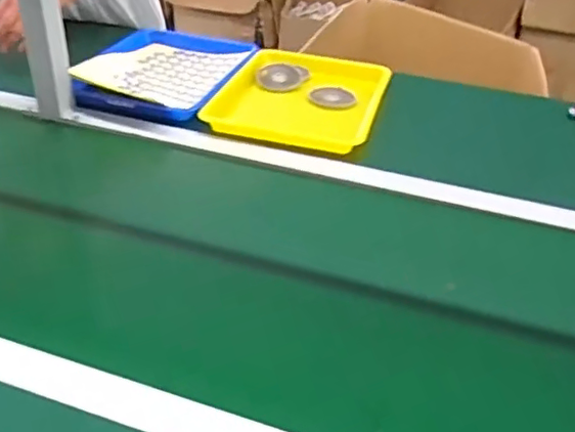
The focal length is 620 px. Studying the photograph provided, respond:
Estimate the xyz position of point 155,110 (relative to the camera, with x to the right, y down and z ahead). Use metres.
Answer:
(-0.197, -0.158, 0.917)

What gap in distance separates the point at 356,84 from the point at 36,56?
50.5 centimetres

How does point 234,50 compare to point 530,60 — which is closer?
point 234,50

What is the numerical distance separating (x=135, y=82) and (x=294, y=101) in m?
0.265

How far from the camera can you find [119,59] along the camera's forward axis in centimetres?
111.4

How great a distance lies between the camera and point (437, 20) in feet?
4.940

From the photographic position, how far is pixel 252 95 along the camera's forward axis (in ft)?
3.357

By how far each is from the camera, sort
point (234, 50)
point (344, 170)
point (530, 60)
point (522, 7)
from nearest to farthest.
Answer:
point (344, 170) < point (234, 50) < point (530, 60) < point (522, 7)

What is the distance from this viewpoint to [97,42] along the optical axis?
1.283 meters

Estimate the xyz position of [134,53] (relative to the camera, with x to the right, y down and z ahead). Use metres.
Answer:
(-0.282, -0.299, 1.138)

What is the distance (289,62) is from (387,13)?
0.583 meters

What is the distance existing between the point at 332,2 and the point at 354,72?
1.710 meters

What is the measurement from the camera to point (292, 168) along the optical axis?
85.1 cm

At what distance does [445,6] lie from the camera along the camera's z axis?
2435 mm

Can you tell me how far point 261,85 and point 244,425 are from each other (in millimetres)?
670

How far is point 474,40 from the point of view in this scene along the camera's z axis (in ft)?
4.834

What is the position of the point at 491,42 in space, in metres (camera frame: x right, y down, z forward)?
(0.479, -0.407, 1.446)

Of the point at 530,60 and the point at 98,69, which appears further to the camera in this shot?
the point at 530,60

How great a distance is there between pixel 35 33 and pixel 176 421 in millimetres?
619

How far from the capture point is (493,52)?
4.757ft

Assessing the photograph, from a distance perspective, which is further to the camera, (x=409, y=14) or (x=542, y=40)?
(x=542, y=40)

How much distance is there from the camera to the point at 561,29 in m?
2.157

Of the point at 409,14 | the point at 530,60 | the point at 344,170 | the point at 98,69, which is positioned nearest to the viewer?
the point at 344,170
